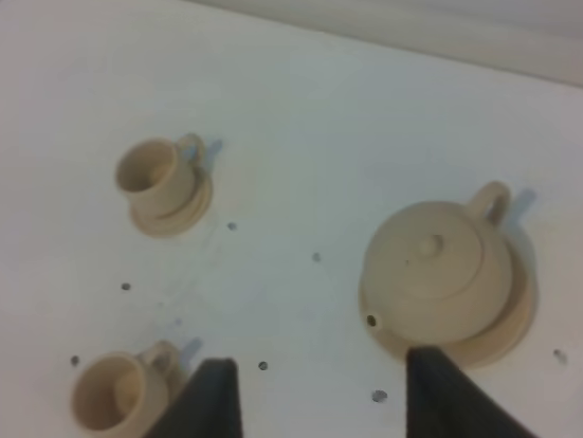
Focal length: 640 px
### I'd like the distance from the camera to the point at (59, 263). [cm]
about 54.0 cm

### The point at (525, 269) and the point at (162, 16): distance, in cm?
about 44.2 cm

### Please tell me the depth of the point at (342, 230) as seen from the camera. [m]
about 0.472 m

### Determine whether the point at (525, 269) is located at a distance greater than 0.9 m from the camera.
no

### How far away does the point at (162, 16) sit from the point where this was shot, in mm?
about 659 mm

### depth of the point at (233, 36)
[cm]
about 61.3 cm

